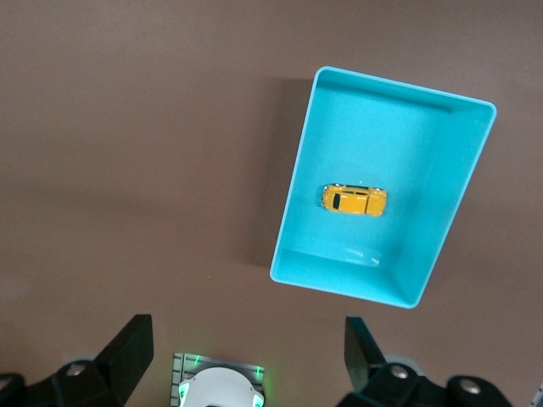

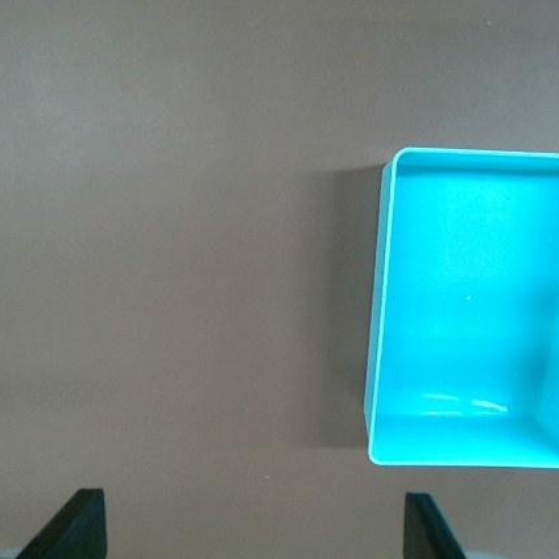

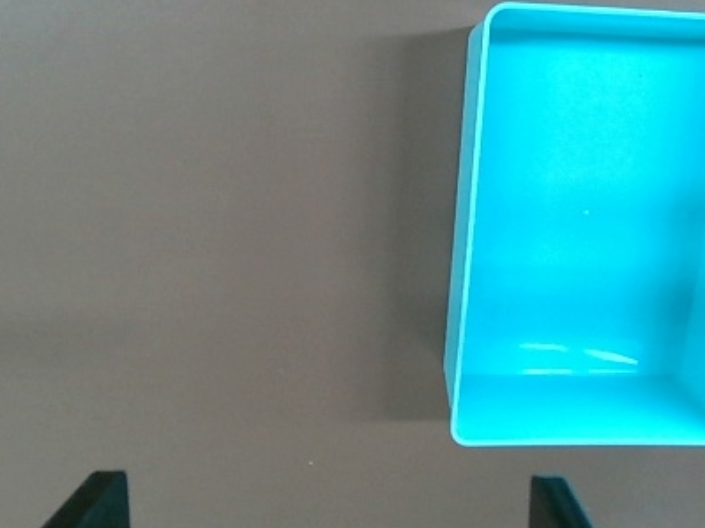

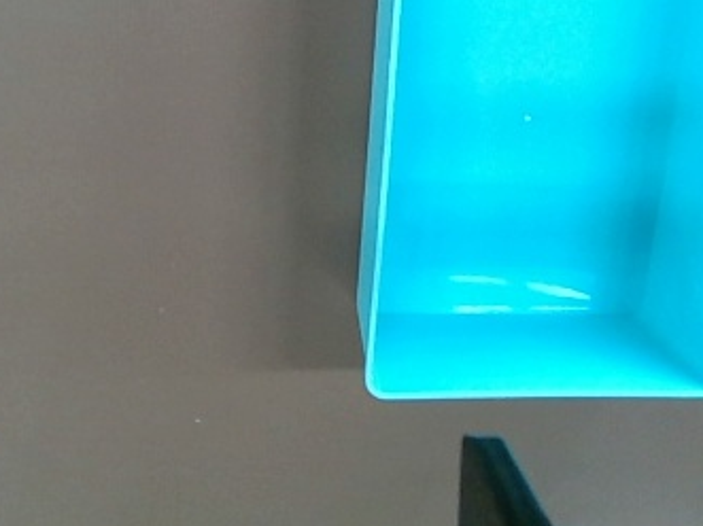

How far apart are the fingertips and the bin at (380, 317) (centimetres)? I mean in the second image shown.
Approximately 36.3 cm

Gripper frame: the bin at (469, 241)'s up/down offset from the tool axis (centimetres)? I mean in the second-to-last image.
Up: 2.4 cm

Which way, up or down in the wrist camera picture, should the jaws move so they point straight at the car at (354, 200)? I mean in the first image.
Up

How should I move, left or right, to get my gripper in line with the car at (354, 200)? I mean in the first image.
Right

